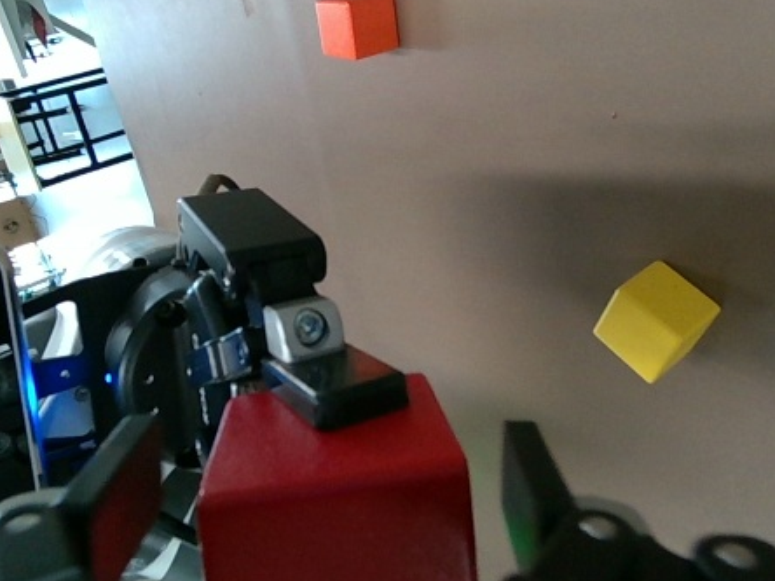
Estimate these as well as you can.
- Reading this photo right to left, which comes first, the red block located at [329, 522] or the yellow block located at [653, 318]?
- The yellow block
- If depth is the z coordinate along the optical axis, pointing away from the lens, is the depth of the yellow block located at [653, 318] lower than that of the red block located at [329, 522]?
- No
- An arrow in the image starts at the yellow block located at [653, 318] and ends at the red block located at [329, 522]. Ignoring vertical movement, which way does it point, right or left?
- Left
